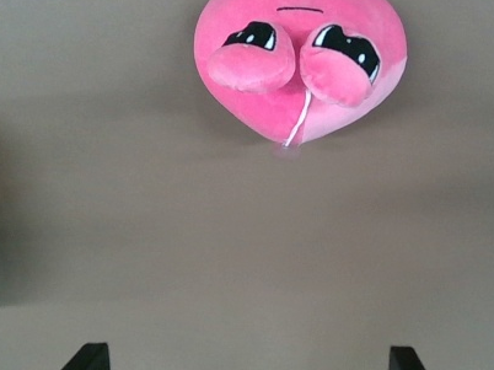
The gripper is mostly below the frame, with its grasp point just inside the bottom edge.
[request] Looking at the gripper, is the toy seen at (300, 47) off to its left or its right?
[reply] right
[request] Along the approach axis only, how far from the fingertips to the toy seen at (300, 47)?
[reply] 19.1 cm
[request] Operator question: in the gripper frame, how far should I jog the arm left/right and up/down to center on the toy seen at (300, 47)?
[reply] 2.3 cm to the right, 13.6 cm up
